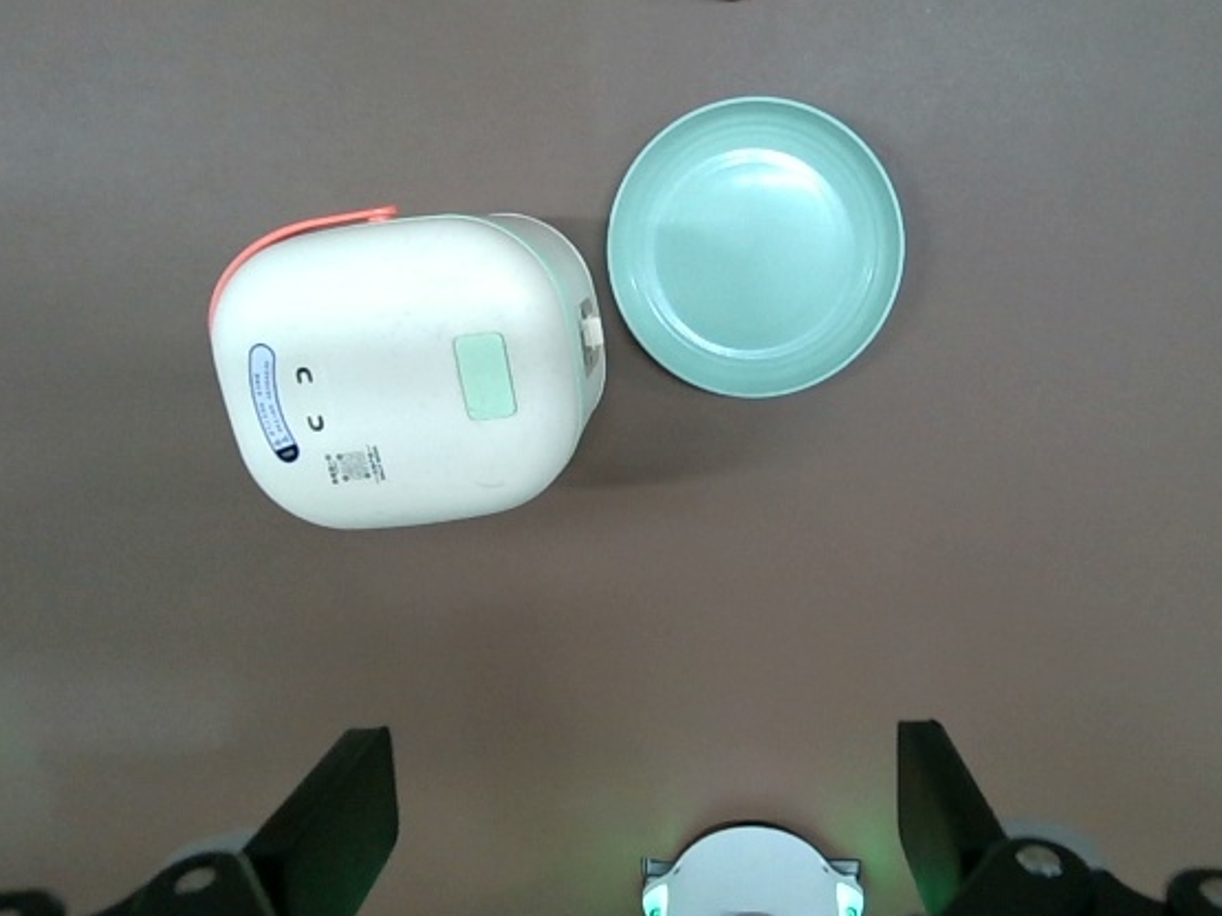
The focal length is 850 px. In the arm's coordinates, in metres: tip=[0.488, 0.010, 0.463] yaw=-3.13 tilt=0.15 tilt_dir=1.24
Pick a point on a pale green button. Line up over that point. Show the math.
Pale green button: at (481, 353)
Spot straight below the gripper: (727, 324)
Gap right in the image ≈ -0.119 m
Gap up in the image ≈ 0.015 m (as if seen from straight overhead; perspective puts the point's pixel below the landing spot)
Image right, in the arm's axes = (cos(yaw), sin(yaw)) = (cos(-3.13), sin(-3.13)) = (-1.000, -0.012)
Image up, in the arm's axes = (-sin(yaw), cos(yaw)) = (0.012, -1.000)
Move = gap right × image right + gap up × image up = -0.119 × (-1.000, -0.012) + 0.015 × (0.012, -1.000) = (0.119, -0.014) m
Target = tip + move = (0.488, 0.010) + (0.119, -0.014) = (0.607, -0.004) m
Length of the move = √(0.119² + (-0.014)²) = 0.120 m
Lined up to begin with (within 0.02 m)? 0.120 ≥ 0.02, so no
